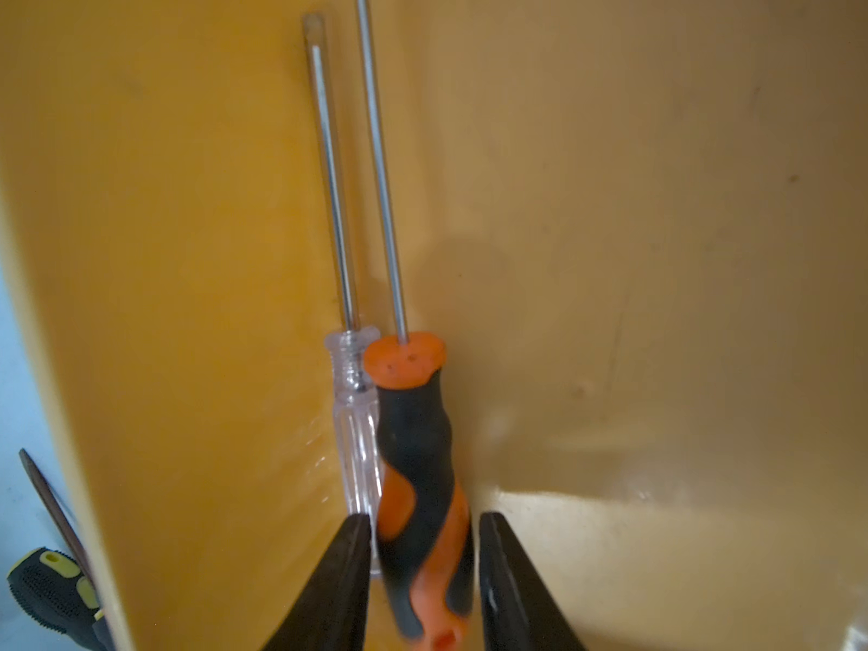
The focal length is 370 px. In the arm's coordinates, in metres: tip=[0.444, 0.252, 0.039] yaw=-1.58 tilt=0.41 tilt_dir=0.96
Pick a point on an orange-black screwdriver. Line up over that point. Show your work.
Orange-black screwdriver: at (417, 451)
Spot straight below the gripper: (428, 533)
Offset right in the picture ≈ 0.000 m
Offset up in the picture ≈ 0.026 m
Picture right, in the arm's axes = (cos(yaw), sin(yaw)) = (cos(-1.58), sin(-1.58)) = (-0.009, -1.000)
Picture up, in the arm's axes = (-sin(yaw), cos(yaw)) = (1.000, -0.009)
Move = offset right × picture right + offset up × picture up = 0.000 × (-0.009, -1.000) + 0.026 × (1.000, -0.009) = (0.026, 0.000) m
New position = tip + move = (0.444, 0.252) + (0.026, 0.000) = (0.470, 0.252) m
Distance to move = √(0.026² + 0.000²) = 0.026 m
Lined up before the move (within 0.02 m)? 0.026 ≥ 0.02, so no
